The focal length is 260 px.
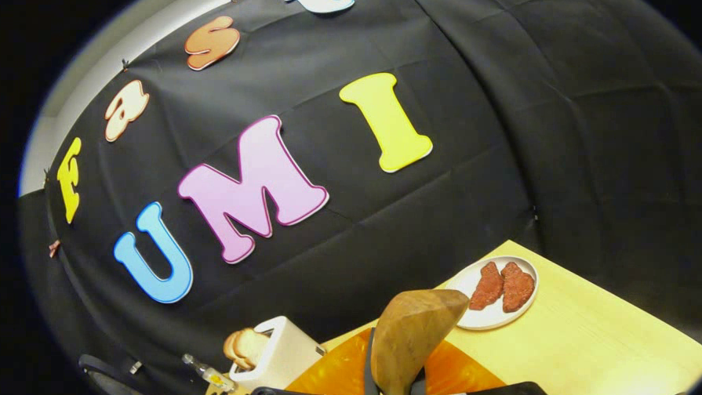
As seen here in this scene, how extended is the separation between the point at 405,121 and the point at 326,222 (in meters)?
0.396

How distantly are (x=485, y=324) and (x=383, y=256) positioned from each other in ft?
1.268

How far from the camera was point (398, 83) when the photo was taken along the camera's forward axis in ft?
2.258

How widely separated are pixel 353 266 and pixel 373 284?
9.0cm

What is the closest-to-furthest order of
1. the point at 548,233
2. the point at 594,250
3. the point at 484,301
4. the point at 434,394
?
1. the point at 434,394
2. the point at 484,301
3. the point at 594,250
4. the point at 548,233

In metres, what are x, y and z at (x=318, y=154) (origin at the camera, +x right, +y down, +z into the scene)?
(-0.090, -0.129, 0.662)

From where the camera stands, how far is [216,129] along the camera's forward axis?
1.976 ft

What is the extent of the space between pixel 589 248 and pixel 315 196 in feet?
2.973

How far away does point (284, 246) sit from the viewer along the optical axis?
650mm

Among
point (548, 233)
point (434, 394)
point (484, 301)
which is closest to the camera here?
point (434, 394)

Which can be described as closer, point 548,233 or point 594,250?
point 594,250

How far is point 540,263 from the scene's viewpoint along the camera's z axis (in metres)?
0.394

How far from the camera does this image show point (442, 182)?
710mm

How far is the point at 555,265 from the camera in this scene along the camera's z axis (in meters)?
0.359

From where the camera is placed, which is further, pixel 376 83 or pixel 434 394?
pixel 376 83

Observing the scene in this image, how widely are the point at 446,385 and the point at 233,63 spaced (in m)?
0.872

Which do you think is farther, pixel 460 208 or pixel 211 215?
pixel 460 208

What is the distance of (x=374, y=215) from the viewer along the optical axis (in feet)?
2.263

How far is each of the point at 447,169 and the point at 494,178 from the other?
0.604ft

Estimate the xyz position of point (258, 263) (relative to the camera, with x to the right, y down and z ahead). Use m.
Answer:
(-0.260, 0.198, 0.639)

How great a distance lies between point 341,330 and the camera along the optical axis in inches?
26.74

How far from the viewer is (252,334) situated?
1.376 ft

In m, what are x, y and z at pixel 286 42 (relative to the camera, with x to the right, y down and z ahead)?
(-0.228, -0.559, 0.636)
